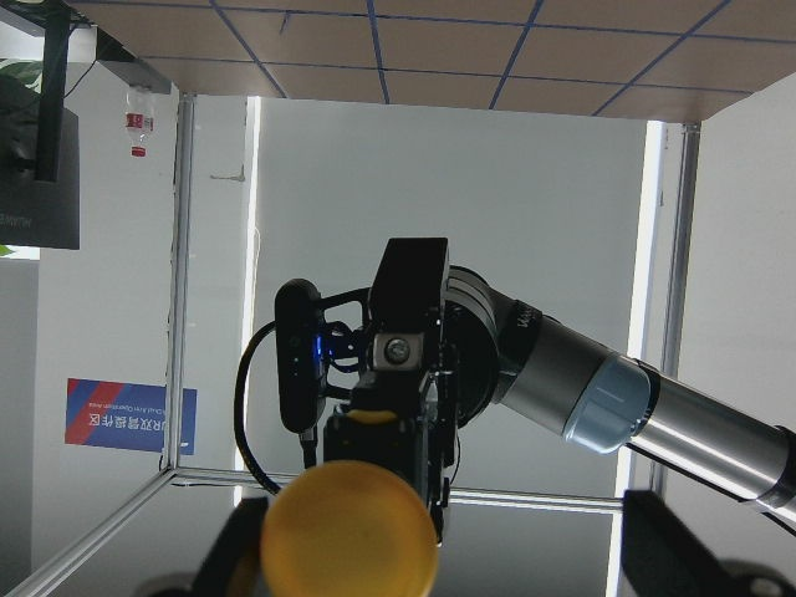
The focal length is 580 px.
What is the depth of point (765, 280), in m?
2.135
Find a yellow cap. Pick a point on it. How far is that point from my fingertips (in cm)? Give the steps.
Where the fingertips would meet: pixel (444, 510), depth ≈ 16.0 cm
Yellow cap: pixel (346, 529), depth ≈ 12.5 cm
Forward = object depth - fingertip depth = 12.5 - 16.0 = -3.5 cm
Right of the fingertips ≈ -2.4 cm
Down from the fingertips ≈ -0.9 cm
Total distance = √(forward² + right² + down²) = √((-3.5)² + (-2.4)² + (-0.9)²) = 4.3 cm
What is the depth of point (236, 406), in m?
0.354
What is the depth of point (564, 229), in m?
2.271
